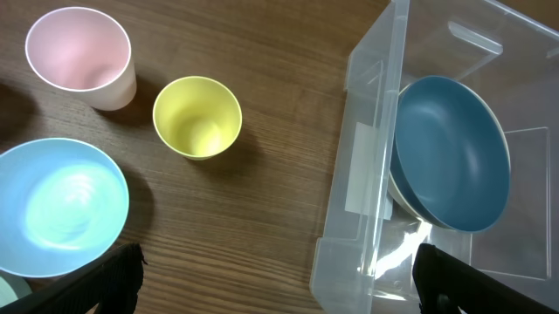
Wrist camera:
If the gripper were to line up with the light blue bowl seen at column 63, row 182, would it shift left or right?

left

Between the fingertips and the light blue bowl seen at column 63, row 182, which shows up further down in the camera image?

the fingertips

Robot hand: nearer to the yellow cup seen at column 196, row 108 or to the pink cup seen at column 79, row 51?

yellow cup

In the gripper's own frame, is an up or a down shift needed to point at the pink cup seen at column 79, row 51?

up

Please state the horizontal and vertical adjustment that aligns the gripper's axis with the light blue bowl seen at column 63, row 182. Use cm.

left by 21.9, down by 7.5

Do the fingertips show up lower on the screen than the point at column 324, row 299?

no

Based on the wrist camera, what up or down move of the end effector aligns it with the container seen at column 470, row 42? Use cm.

up by 5.1

